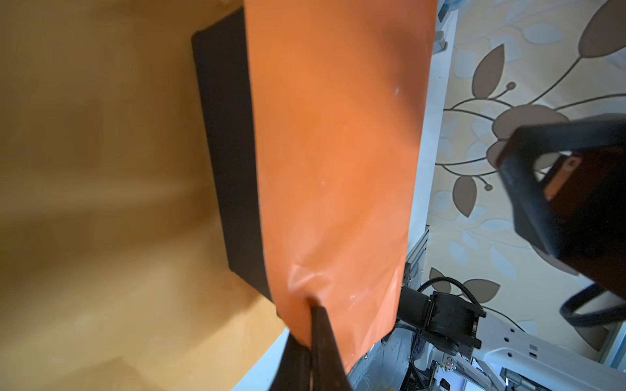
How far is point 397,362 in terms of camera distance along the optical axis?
2.161ft

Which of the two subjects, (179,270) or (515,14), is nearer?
(179,270)

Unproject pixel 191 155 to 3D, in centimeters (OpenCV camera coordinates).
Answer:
(-6.2, -1.9, 11.2)

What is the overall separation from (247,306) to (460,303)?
16.02 inches

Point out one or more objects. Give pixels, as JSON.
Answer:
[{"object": "black gift box", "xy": [230, 169]}]

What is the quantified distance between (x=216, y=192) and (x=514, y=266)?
0.770 metres

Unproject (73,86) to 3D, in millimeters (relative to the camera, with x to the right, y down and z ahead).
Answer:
(-86, -37, 78)

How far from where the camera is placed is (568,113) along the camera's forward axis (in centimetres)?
46.5

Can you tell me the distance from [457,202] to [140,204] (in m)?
0.732

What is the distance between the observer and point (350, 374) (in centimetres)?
35.2

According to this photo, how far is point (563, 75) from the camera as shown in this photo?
0.458 m

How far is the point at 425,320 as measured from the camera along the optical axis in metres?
0.401

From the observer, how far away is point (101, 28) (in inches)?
3.18

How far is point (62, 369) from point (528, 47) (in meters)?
0.797

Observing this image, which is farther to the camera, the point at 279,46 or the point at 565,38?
the point at 565,38

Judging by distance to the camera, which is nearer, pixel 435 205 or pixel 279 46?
pixel 279 46

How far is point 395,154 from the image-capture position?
110 mm

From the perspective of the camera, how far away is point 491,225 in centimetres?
59.2
